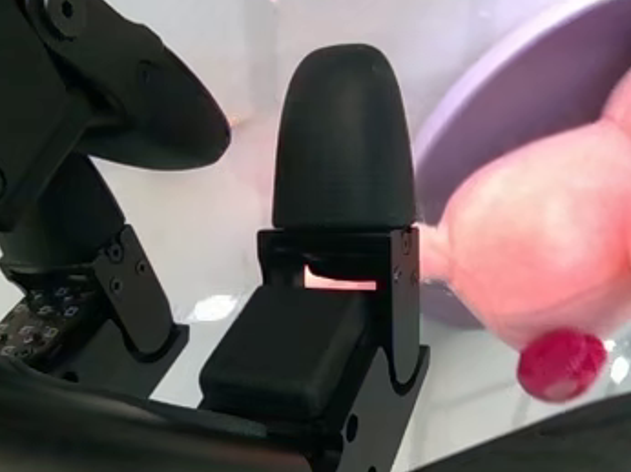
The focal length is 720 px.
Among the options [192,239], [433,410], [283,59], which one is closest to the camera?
[283,59]

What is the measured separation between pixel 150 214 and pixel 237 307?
0.077 m

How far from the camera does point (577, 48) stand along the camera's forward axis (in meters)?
0.289

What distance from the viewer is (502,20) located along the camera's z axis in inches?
11.18

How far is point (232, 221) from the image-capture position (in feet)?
0.991

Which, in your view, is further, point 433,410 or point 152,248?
point 433,410

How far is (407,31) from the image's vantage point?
27.1cm

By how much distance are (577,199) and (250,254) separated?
13.8 cm

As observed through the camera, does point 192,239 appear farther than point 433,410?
No

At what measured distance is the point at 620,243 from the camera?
0.254m

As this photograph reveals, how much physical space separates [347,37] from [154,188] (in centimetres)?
9.0

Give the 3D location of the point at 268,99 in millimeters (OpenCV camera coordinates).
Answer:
(-17, -49, 268)

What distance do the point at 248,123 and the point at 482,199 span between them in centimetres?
9.2

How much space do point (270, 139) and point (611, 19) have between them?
13.7 centimetres

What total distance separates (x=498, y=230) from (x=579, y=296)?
1.50 inches

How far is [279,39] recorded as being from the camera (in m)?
0.253

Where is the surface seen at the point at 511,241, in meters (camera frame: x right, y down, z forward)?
(0.072, 0.002, 0.264)

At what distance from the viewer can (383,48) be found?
0.272 meters

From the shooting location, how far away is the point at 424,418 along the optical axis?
1.618 feet

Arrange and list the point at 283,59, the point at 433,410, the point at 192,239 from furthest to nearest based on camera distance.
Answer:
1. the point at 433,410
2. the point at 192,239
3. the point at 283,59

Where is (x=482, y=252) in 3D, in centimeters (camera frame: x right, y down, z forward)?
(6.3, 0.6, 27.0)

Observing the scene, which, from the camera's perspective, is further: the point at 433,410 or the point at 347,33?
the point at 433,410

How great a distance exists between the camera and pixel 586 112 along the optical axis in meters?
0.325
